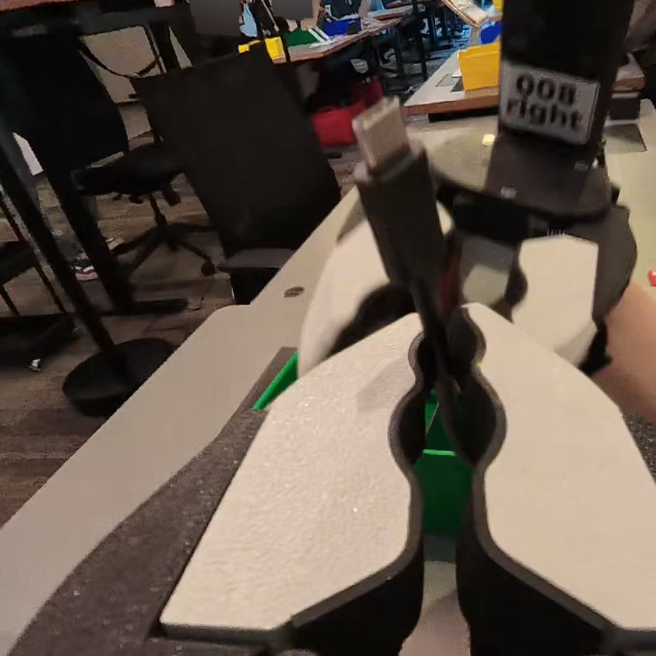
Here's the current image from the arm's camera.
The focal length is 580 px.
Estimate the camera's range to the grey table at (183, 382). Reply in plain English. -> The grey table at (183, 382) is at a depth of 2.5 feet.
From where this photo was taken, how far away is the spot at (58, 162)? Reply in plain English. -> From the viewpoint of this photo, the spot at (58, 162) is 8.4 feet away.
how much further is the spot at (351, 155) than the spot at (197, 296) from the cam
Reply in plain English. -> Measured from the camera, the spot at (351, 155) sits behind the spot at (197, 296) by 5.8 feet.
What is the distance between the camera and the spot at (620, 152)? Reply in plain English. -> From where the picture was taken, the spot at (620, 152) is about 4.1 feet away.
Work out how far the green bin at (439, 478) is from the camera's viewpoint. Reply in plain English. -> By my estimate, the green bin at (439, 478) is 1.3 feet from the camera.
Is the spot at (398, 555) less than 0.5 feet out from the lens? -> Yes
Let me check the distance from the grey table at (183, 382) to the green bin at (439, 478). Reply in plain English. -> As the crow flies, the grey table at (183, 382) to the green bin at (439, 478) is 1.5 feet.
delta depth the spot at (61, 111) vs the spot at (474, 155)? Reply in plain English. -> Behind the spot at (474, 155), at a greater camera distance, sits the spot at (61, 111), by 8.4 feet.
